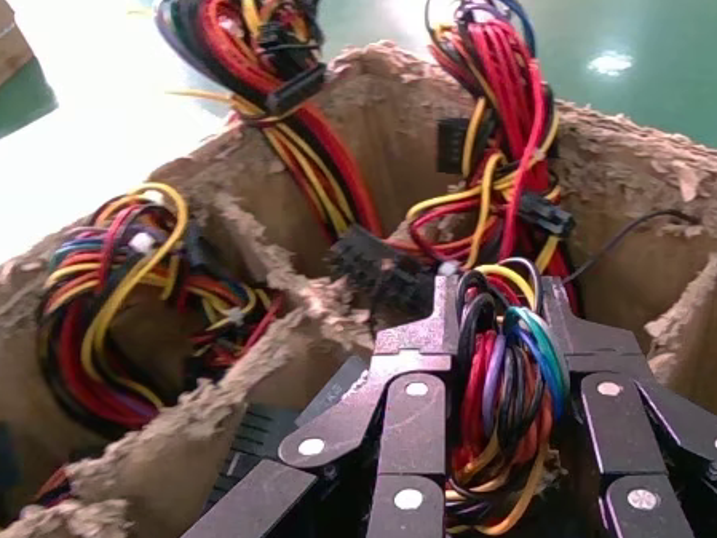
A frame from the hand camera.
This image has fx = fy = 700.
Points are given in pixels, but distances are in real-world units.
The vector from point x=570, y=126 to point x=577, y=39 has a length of 211cm.
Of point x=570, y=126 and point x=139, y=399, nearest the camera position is point x=570, y=126.
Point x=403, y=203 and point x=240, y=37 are 10cm apart.
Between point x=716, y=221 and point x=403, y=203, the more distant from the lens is point x=403, y=203.
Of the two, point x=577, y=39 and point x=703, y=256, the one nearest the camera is point x=703, y=256.
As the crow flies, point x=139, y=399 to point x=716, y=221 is 21cm.
